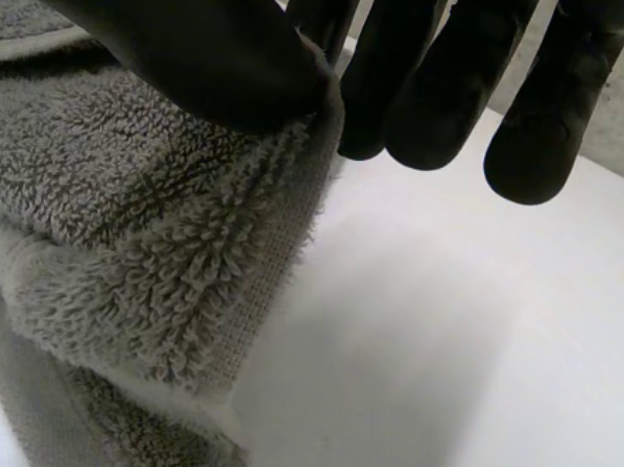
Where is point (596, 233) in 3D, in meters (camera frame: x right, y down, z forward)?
(0.230, 0.000, 0.434)

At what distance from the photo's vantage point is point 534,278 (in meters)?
0.355

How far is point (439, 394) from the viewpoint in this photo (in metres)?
0.263

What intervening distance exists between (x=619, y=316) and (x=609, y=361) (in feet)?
0.166

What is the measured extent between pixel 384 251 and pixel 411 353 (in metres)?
0.071

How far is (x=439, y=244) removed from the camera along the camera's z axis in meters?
0.350

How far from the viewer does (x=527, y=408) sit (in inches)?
10.75

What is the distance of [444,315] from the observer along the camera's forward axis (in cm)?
30.3

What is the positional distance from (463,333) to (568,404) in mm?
63

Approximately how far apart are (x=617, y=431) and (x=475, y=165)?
0.233m

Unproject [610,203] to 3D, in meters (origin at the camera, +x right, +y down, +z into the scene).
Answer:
(0.276, -0.027, 0.493)

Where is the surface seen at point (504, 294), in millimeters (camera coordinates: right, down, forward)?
(118, 37, 334)

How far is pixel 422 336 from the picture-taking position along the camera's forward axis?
0.286m

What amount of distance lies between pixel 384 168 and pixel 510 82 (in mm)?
283

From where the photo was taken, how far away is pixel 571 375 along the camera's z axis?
299mm

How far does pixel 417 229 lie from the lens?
1.164ft

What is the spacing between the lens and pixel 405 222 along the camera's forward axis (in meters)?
0.358

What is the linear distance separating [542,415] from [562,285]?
11.6 centimetres
